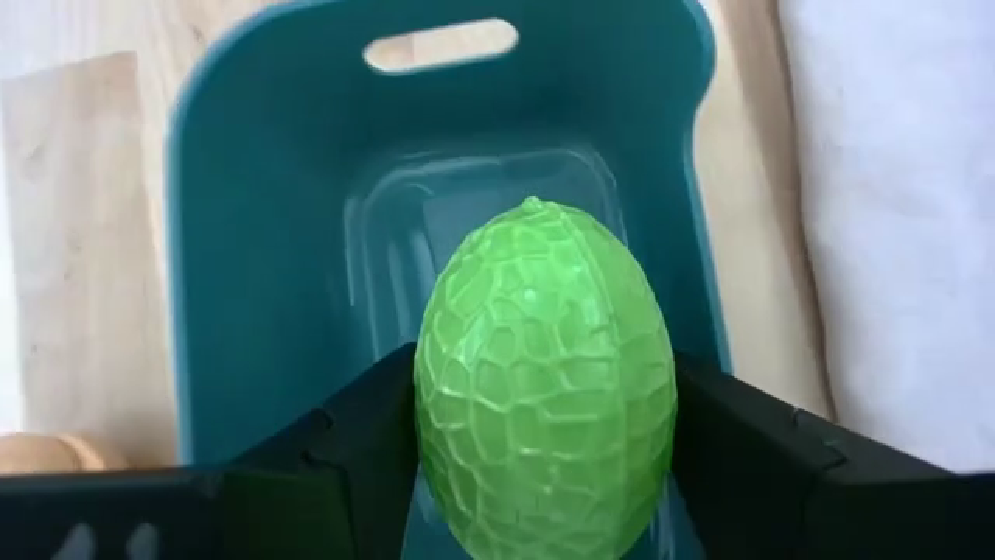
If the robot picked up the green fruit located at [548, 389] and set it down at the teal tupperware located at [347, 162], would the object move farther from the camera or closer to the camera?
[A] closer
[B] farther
[B]
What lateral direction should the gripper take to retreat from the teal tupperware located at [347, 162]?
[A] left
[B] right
[B]
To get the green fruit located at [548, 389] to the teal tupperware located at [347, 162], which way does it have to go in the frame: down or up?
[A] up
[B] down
[A]
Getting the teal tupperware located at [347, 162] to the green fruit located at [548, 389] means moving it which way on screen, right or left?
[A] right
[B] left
[A]
